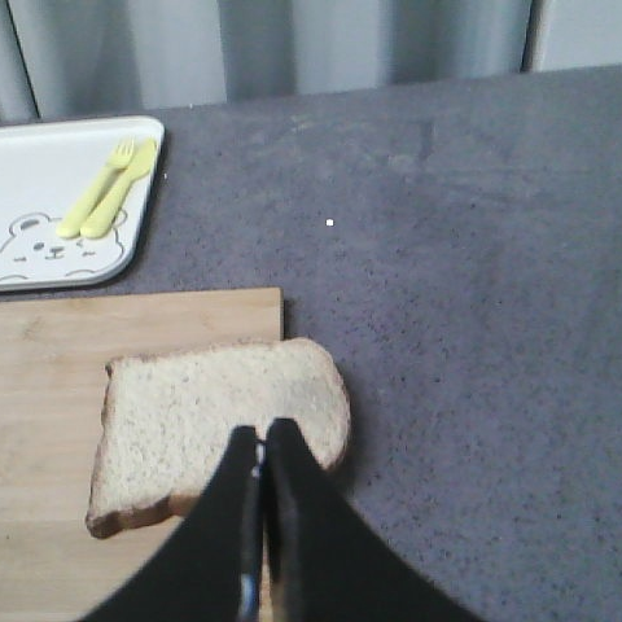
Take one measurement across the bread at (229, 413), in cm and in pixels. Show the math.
Physical size ~ 13.8 cm
Opposite edges: (96, 452), (342, 382)
Size in pixels = sqrt((342 - 96)**2 + (452 - 382)**2) = 256 px
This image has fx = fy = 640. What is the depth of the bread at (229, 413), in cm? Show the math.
Distance = focal length * physical size / size in pixels = 640 * 13.8 / 256 = 34.5 cm
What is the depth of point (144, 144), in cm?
64.3
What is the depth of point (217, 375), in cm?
37.1
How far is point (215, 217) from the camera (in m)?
0.550
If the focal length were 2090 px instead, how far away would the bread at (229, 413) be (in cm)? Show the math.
Distance = focal length * physical size / size in pixels = 2090 * 13.8 / 256 = 112.7 cm
